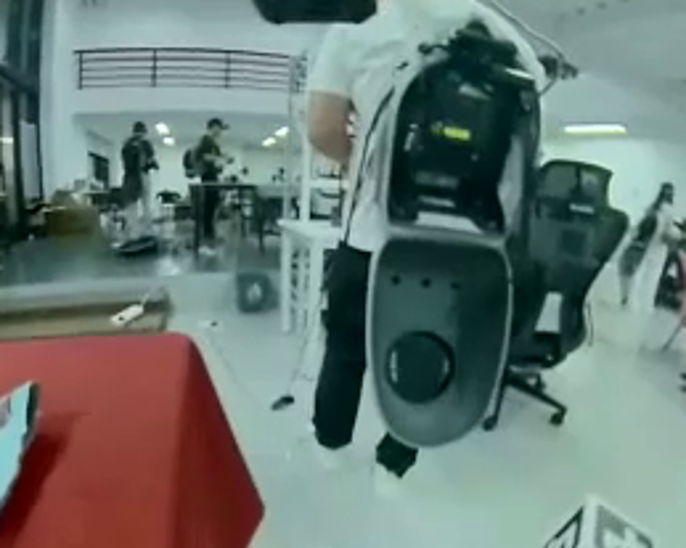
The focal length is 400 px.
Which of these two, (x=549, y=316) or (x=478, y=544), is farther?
(x=549, y=316)

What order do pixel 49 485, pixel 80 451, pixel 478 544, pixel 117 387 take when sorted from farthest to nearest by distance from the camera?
pixel 478 544, pixel 117 387, pixel 80 451, pixel 49 485

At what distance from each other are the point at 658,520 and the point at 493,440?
736mm

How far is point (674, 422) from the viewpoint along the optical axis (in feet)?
5.866

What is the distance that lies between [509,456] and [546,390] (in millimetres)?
795

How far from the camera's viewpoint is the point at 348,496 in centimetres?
118.3

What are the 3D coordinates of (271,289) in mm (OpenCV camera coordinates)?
(-574, 119, 3190)

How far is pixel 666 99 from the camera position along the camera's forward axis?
14.464 ft

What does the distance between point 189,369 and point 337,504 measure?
41.71 inches

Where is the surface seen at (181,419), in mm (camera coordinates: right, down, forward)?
(-110, 96, 244)

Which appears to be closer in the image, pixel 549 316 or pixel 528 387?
pixel 549 316

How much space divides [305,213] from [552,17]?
132.93 inches

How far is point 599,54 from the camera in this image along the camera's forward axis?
3.869m

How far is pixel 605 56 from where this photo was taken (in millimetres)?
3905

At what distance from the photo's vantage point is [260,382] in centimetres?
195.5

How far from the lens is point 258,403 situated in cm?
174.3

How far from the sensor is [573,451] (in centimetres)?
150.1

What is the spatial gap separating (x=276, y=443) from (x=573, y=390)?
1748mm

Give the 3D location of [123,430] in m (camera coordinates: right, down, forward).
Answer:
(-0.142, 0.096, 0.221)

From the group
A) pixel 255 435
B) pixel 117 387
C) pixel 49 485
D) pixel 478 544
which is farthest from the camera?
pixel 255 435

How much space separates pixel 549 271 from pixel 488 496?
2.925ft

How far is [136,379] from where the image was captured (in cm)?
29.1

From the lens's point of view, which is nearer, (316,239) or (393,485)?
(393,485)
